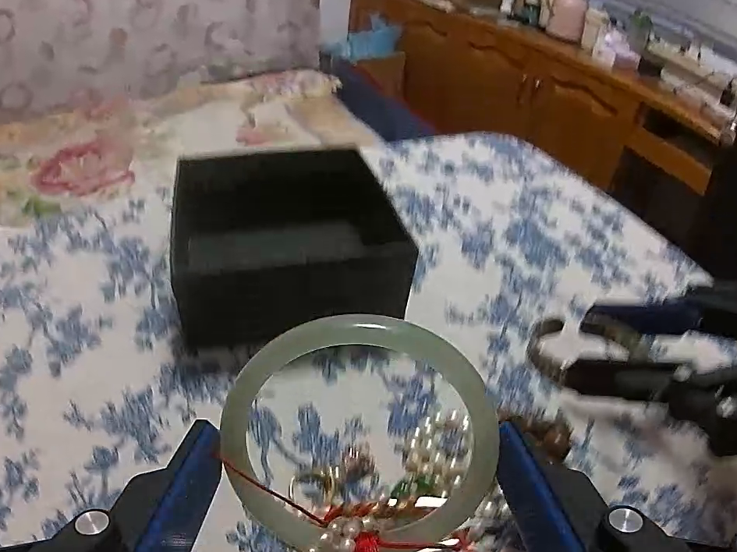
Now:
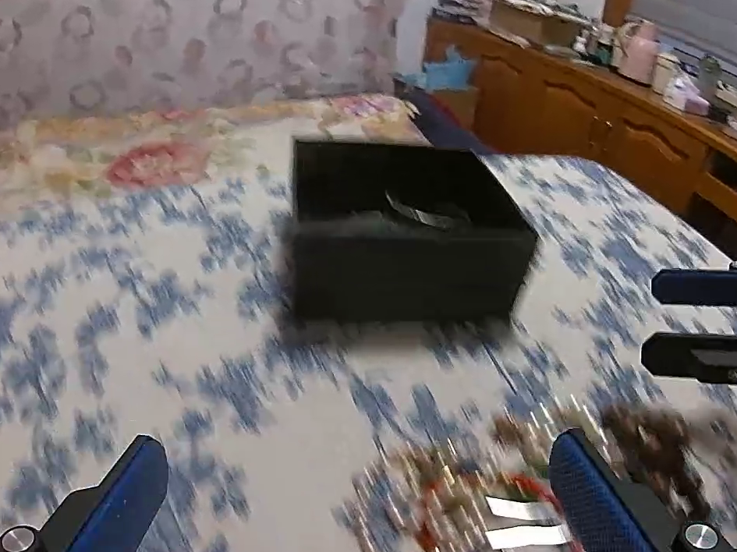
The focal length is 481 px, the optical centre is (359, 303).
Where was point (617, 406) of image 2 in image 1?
[510, 407]
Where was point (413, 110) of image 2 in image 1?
[337, 84]
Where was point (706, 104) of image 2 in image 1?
[637, 59]
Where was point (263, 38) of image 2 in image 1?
[186, 21]
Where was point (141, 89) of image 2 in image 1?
[66, 84]
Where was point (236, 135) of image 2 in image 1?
[159, 126]
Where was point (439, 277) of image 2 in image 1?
[318, 296]
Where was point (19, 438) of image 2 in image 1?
out of view
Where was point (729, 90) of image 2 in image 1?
[661, 44]
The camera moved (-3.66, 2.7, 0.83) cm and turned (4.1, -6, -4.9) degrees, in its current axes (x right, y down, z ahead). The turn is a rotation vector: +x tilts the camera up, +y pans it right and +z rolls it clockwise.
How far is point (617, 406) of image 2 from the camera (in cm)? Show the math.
Same point in image 1: (510, 407)
Lens distortion: too large to triangulate
Depth ≈ 22.6 cm
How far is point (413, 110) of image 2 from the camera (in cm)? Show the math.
Same point in image 1: (337, 84)
Lens distortion: too large to triangulate
Depth ≈ 139.5 cm
